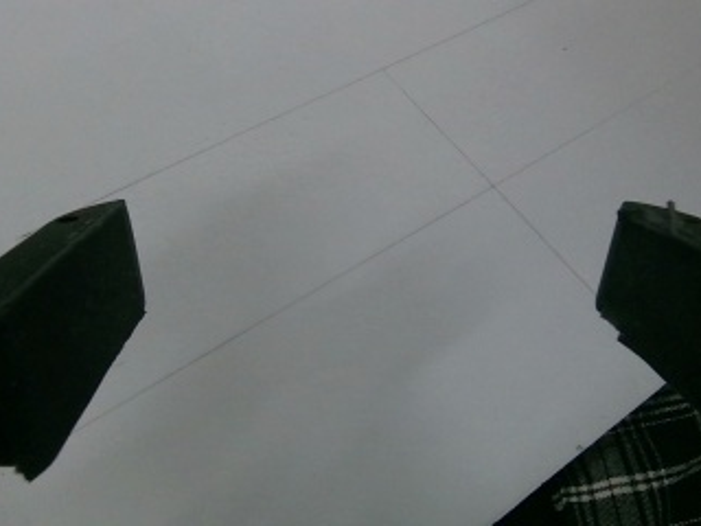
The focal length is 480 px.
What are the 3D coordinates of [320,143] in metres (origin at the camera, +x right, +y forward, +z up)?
(-0.015, 0.235, 0.059)

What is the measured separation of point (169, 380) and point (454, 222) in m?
0.138

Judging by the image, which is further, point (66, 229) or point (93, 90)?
point (93, 90)

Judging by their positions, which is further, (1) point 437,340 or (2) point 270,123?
(2) point 270,123

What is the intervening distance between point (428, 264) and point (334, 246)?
0.137 ft

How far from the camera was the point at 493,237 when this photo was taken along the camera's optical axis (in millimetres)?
214

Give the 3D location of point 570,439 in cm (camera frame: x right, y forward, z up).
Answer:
(8.1, 17.6, -6.5)

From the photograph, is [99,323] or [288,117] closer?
[99,323]

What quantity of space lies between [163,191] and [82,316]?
0.160 meters

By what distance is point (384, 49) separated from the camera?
26.8 centimetres

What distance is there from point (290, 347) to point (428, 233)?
0.261ft

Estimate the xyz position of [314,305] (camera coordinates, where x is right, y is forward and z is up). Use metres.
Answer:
(-0.015, 0.196, -0.018)

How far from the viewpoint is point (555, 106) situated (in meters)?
0.251

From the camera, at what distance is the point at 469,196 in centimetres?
22.4

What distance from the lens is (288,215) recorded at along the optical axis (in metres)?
0.215

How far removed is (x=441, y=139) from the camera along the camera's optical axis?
23.9 cm

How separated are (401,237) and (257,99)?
0.359ft

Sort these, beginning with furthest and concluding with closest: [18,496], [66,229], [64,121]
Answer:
[64,121] → [18,496] → [66,229]

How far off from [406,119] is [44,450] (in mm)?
219

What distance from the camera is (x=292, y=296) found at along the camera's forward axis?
7.77 inches

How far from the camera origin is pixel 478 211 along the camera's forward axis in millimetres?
220

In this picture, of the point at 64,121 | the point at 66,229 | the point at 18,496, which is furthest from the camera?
the point at 64,121

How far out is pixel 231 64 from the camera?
0.259 m
